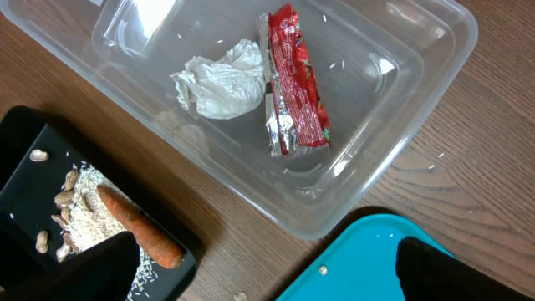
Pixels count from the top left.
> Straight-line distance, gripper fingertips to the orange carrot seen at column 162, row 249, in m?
About 0.234 m.
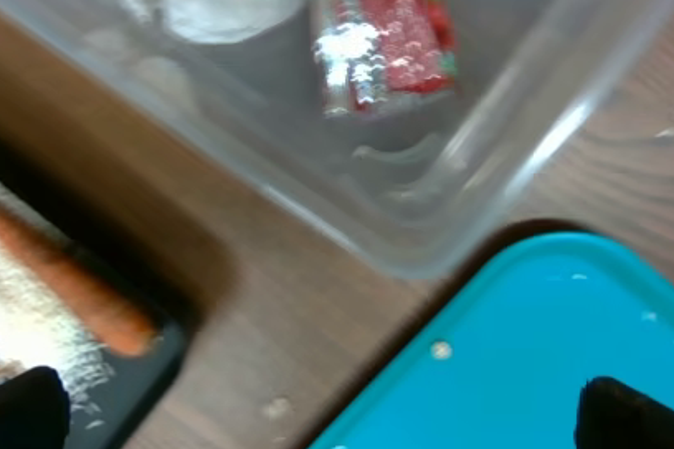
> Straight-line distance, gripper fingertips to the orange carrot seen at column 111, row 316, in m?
About 0.219 m.
